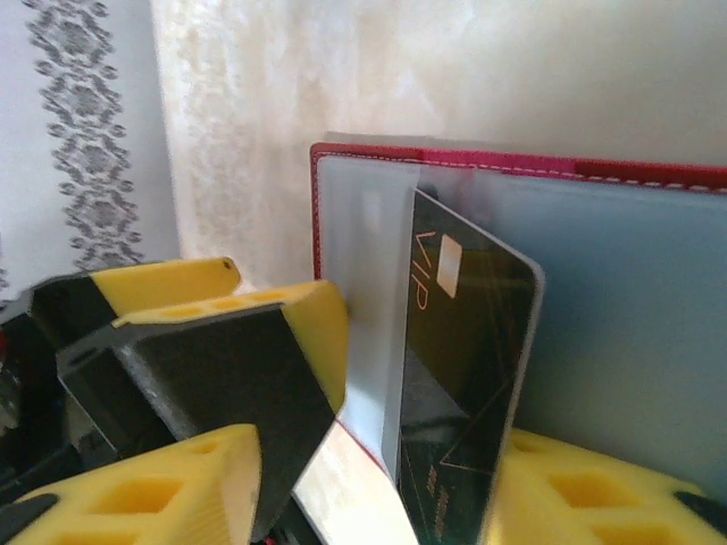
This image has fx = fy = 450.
Operator: Can you tell if the wallet at (511, 159) is more than 5 cm away from the camera? (Y/N)
Robot: Y
Operator: 5 cm — is the surface at (182, 357) closer than that to the camera? (Y/N)
Robot: N
Operator: At what distance from the camera does the surface at (661, 111) appear in cm? Number only.
Robot: 6.7
Operator: Give the depth of the surface at (674, 189) relative to the camera. Give it in cm. Number only.
Robot: 6.6
Operator: Between the wallet at (511, 159) and the surface at (244, 157), what's the distance in cm? Number only.
Robot: 18.5
Operator: Depth estimate for the surface at (166, 253), please. Give it in cm. Number only.
Robot: 53.9
Operator: How do the surface at (244, 157) and the surface at (629, 407) compare, which is closer to the camera?
Robot: surface at (629, 407)
Operator: How far from the camera would you say the surface at (667, 307) is in cm? Number only.
Robot: 6.9
